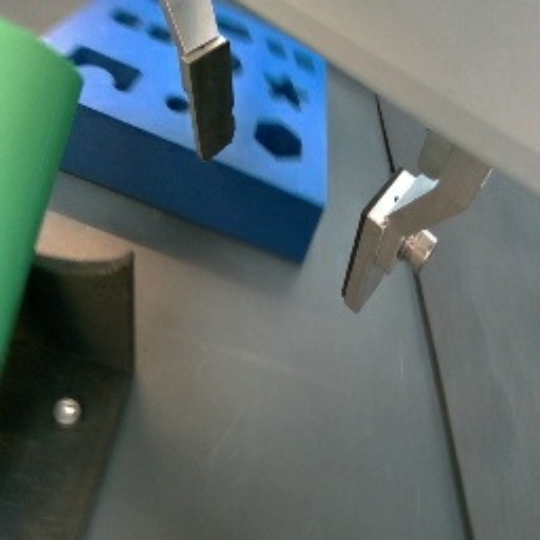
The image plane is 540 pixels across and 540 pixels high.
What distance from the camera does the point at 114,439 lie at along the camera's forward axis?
0.559 feet

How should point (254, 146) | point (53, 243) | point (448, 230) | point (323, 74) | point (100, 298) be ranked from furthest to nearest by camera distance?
1. point (323, 74)
2. point (448, 230)
3. point (254, 146)
4. point (53, 243)
5. point (100, 298)

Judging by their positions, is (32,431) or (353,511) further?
(353,511)

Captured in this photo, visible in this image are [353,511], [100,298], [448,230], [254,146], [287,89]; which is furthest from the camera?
[287,89]

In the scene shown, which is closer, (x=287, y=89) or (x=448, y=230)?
(x=448, y=230)

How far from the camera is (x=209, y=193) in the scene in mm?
245

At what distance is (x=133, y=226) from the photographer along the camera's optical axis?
0.804ft

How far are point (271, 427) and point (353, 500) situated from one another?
5.6 centimetres

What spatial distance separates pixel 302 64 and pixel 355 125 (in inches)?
4.02

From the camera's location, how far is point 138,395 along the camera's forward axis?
0.608 ft

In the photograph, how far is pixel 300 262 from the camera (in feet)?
0.896

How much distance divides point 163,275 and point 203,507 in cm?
11.6

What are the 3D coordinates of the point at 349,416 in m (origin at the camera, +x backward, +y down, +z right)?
(-0.216, 0.073, 0.056)

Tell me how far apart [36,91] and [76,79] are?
1.7 cm

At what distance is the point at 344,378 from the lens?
9.06 inches

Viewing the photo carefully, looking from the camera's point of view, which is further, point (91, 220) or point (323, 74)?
point (323, 74)

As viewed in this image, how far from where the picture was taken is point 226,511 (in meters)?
0.169

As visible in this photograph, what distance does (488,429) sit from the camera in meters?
0.212

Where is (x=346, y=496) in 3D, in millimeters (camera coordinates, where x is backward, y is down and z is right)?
(-189, 99, 48)

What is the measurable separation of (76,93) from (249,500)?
0.552ft

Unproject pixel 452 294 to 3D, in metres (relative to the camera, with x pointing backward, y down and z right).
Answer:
(-0.273, 0.015, 0.158)

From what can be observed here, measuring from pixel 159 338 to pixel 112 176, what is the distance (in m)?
0.107

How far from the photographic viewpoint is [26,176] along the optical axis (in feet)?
0.406
